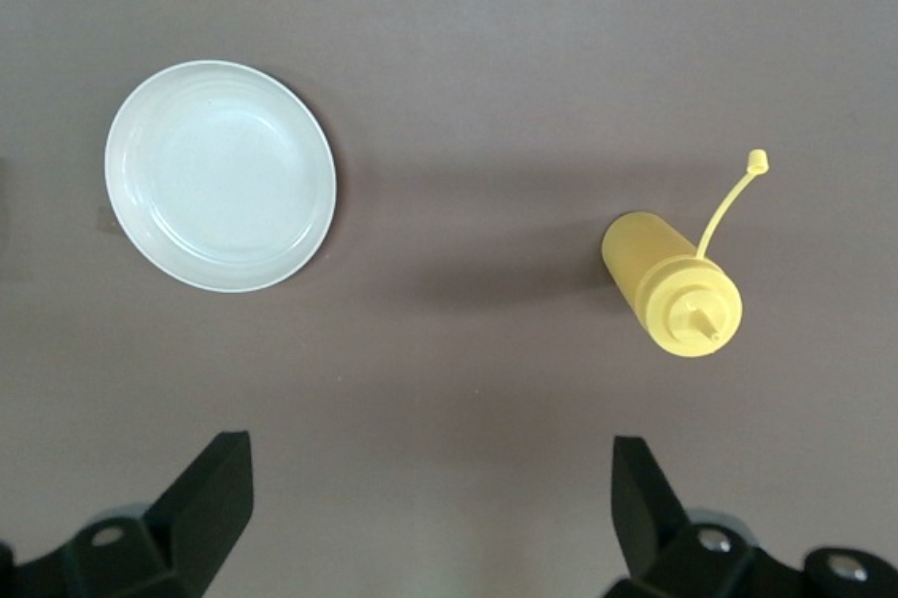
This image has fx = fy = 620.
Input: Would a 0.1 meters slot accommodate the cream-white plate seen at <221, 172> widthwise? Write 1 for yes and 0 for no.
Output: 0
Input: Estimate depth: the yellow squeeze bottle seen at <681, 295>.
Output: About 0.382 meters.
